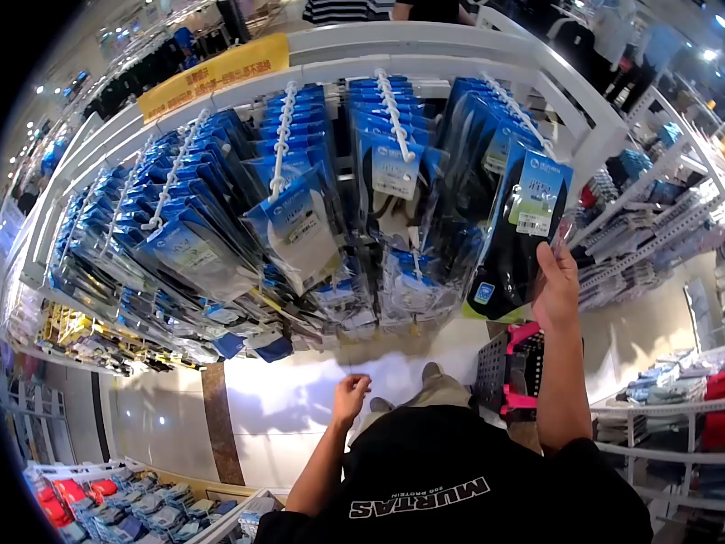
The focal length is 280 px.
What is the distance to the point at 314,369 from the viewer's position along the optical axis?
1.545 m

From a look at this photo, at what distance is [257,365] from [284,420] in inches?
15.13

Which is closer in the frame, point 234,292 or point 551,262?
point 551,262

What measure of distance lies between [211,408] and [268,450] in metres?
0.527

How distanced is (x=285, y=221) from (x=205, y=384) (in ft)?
6.266

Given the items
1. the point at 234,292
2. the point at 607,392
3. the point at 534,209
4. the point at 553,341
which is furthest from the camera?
the point at 607,392

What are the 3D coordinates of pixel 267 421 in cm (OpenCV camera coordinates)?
(-62.6, 90.0, 147.1)

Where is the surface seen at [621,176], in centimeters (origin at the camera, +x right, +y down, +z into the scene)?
(115.9, -48.3, 80.0)

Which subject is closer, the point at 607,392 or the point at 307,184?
the point at 307,184

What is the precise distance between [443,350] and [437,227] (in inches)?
48.43

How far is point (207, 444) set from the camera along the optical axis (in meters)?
1.487

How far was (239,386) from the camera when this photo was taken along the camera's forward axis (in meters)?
1.619

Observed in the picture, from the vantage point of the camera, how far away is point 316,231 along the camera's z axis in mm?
365

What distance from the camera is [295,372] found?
1.578 m

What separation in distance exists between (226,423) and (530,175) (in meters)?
2.040

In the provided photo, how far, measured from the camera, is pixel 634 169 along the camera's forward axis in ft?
2.313

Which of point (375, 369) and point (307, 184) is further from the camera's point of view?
point (375, 369)

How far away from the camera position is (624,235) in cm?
89.1

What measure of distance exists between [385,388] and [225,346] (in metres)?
0.946

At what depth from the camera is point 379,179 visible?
327 millimetres

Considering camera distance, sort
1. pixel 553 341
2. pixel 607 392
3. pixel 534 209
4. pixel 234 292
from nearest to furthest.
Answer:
pixel 534 209
pixel 553 341
pixel 234 292
pixel 607 392

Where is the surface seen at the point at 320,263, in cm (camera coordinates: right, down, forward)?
(-6.7, -1.4, 43.8)

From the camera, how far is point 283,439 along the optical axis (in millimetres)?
1416
